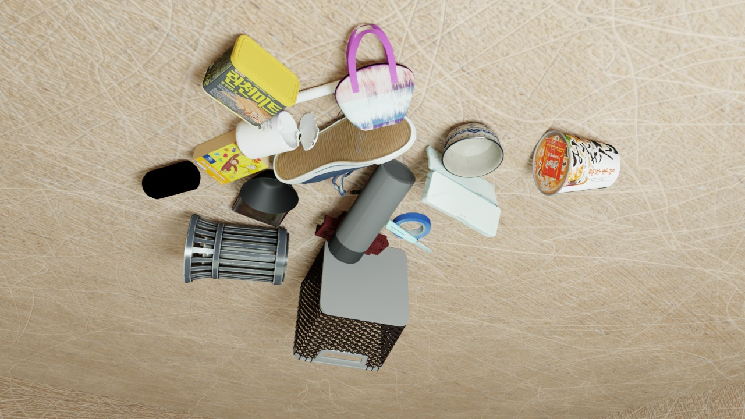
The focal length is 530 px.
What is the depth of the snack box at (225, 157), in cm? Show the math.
Edge pixels: (192, 157), (268, 167)
True size: about 15.6 cm
Size in the image = sqrt((268 - 192)^2 + (167 - 157)^2) = 77 px
Distance = focal length * true size / size in the image = 530 * 15.6 / 77 = 107.4 cm
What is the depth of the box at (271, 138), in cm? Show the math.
Edge pixels: (236, 142), (318, 128)
True size: about 15.7 cm
Size in the image = sqrt((318 - 236)^2 + (142 - 128)^2) = 83 px
Distance = focal length * true size / size in the image = 530 * 15.7 / 83 = 100.3 cm
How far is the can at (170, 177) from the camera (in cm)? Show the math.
Edge pixels: (142, 188), (199, 172)
True size: about 12.7 cm
Size in the image = sqrt((199 - 142)^2 + (188 - 172)^2) = 59 px
Distance = focal length * true size / size in the image = 530 * 12.7 / 59 = 114.1 cm
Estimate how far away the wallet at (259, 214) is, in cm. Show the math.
Edge pixels: (233, 202), (282, 220)
True size: about 12.0 cm
Size in the image = sqrt((282 - 233)^2 + (220 - 202)^2) = 52 px
Distance = focal length * true size / size in the image = 530 * 12.0 / 52 = 122.3 cm
